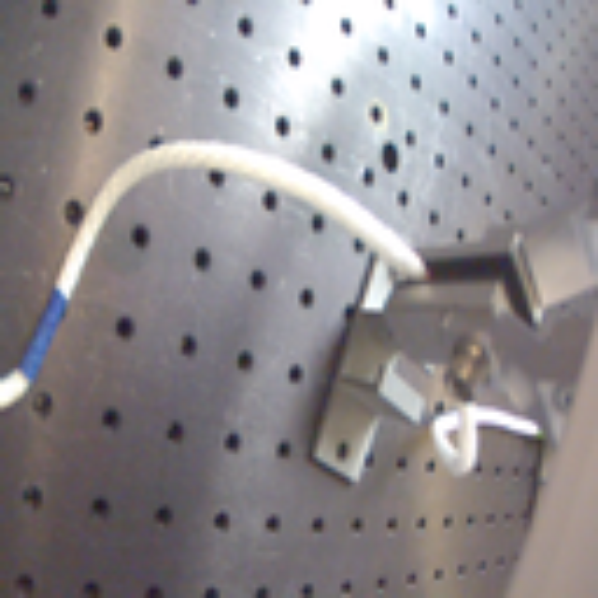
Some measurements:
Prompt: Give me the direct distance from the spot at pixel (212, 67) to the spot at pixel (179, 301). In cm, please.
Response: They're about 6.8 cm apart.

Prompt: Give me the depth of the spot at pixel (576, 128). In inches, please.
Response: About 14.5 in.

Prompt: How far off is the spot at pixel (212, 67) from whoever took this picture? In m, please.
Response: 0.177 m, roughly.

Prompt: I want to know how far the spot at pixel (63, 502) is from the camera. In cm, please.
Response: Around 14.9 cm.

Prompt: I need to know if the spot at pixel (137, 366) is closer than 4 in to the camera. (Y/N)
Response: N.

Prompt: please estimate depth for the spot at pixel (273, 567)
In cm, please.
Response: 19.9 cm.

